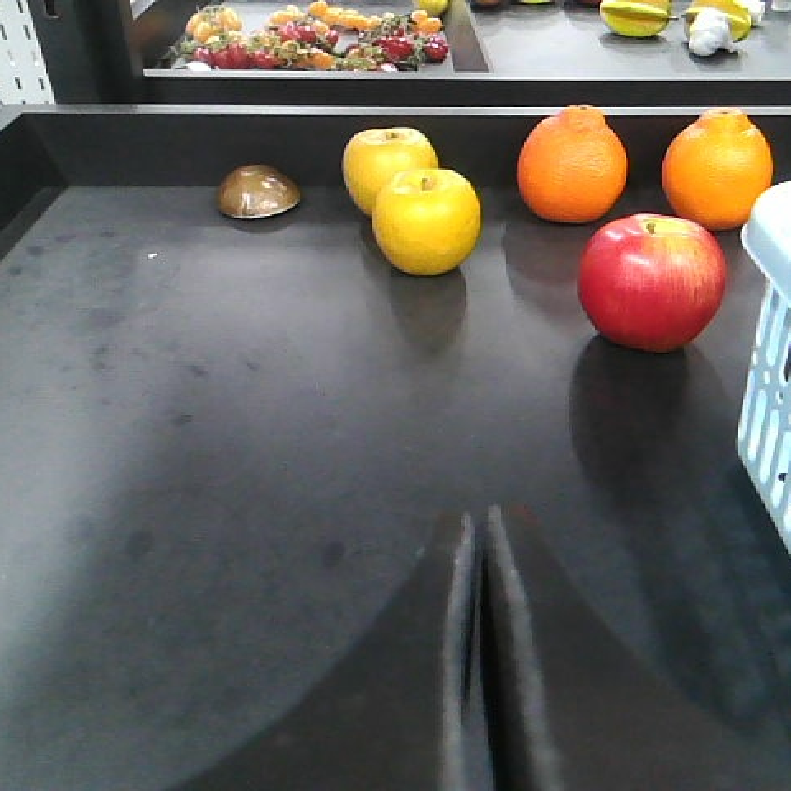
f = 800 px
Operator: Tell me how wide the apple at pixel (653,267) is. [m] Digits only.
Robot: 0.094
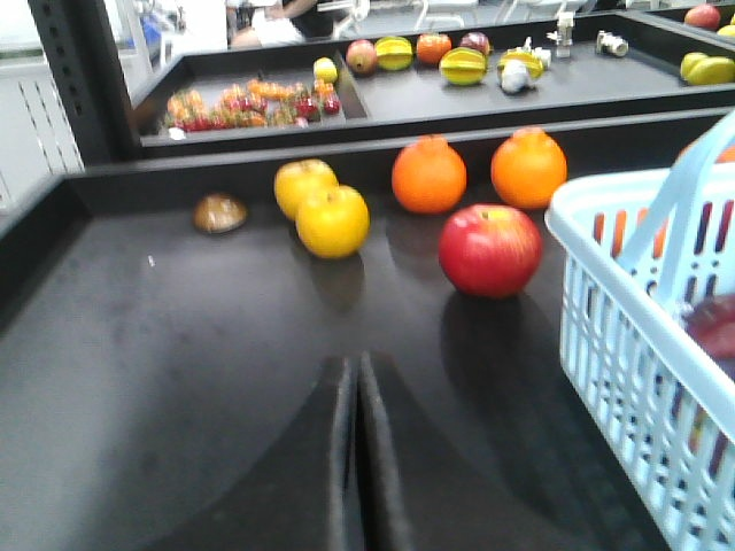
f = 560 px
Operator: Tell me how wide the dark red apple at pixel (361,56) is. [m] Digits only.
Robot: 0.079
